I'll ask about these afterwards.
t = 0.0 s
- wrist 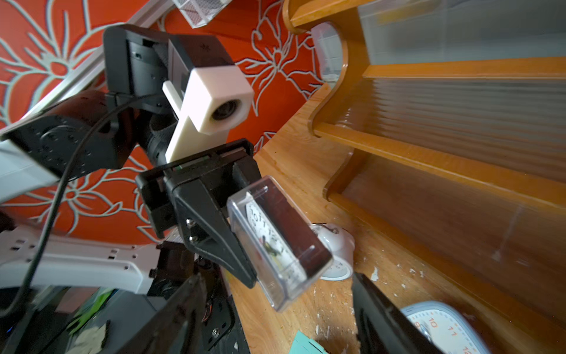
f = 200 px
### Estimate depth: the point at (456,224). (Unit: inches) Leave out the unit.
10.9

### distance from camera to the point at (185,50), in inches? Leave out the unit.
4.9

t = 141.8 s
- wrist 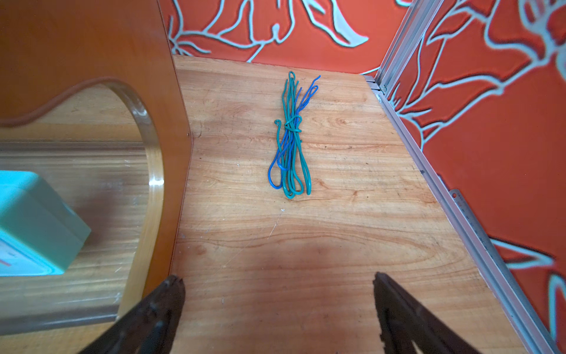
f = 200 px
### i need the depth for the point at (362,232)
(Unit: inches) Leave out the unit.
8.0

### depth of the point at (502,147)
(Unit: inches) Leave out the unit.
9.9

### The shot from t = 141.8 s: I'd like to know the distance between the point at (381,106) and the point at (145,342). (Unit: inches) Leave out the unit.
15.9

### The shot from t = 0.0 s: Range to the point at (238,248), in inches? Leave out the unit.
5.3

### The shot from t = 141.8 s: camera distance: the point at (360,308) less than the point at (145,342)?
no

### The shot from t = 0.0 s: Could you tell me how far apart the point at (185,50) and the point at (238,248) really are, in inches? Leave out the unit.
4.9

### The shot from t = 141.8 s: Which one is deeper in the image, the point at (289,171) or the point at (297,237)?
point at (289,171)

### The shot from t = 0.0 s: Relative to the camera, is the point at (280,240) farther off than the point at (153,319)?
yes

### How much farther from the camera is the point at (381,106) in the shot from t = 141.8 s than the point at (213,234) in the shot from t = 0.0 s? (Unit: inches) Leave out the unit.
8.5

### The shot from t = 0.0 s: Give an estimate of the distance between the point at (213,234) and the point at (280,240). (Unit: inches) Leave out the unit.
2.3

